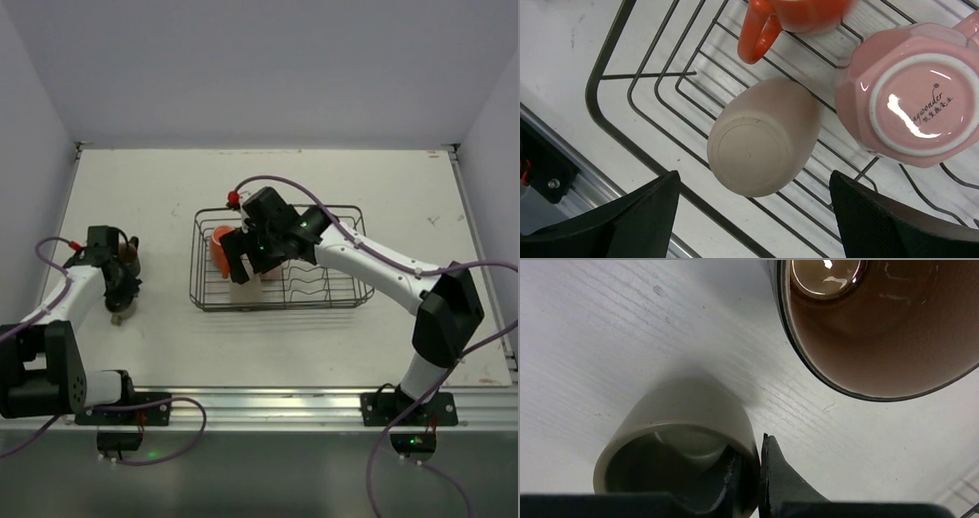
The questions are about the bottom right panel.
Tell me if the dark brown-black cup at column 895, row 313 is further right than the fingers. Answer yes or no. yes
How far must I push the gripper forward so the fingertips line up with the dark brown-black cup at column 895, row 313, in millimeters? Still 17 millimeters.
